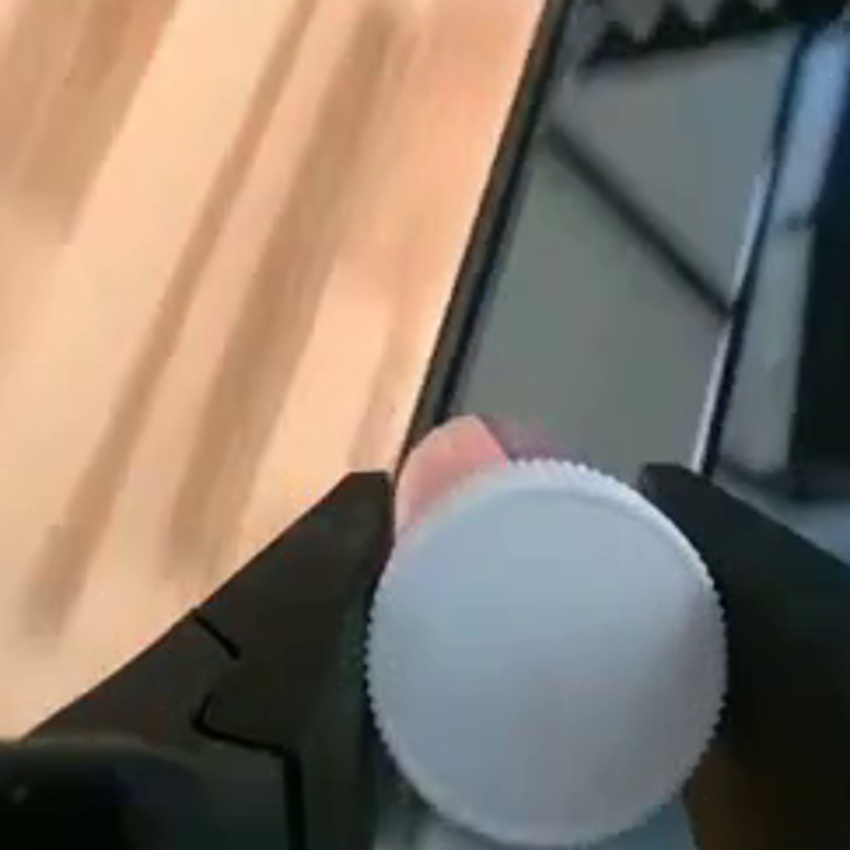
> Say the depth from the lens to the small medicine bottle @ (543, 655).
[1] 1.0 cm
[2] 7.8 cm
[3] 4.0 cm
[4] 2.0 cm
2
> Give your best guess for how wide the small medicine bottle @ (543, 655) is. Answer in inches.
1.0 in
